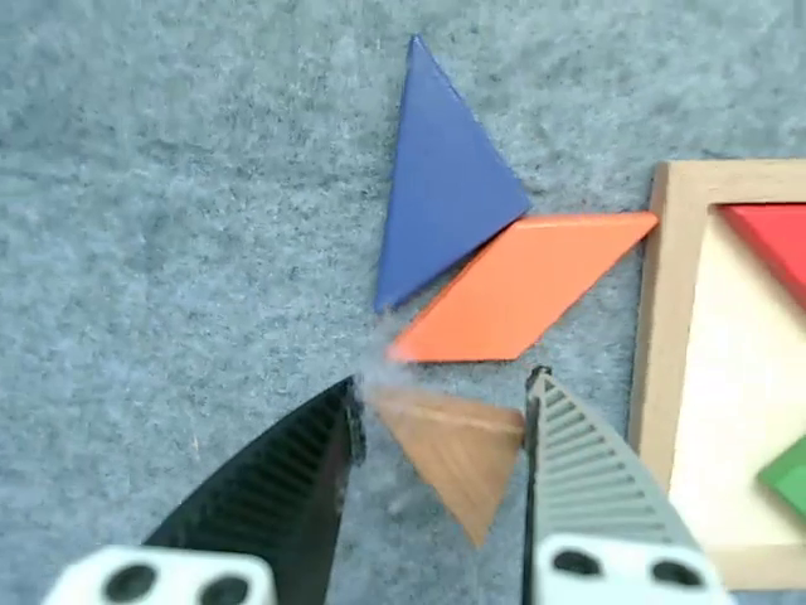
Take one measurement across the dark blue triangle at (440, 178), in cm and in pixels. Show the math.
Physical size ≈ 3.0 cm
Edges: (393, 172), (522, 190)
Size in pixels = √((522 - 393)² + (190 - 172)²) = 130 px
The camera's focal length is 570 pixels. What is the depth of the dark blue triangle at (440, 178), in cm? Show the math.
Depth = focal length · physical size / size in pixels = 570 · 3.0 / 130 = 13.2 cm
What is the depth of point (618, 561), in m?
0.074
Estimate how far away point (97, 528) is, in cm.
17.1
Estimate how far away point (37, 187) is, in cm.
14.3
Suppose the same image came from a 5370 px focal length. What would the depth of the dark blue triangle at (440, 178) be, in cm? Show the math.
Depth = focal length · physical size / size in pixels = 5370 · 3.0 / 130 = 123.9 cm
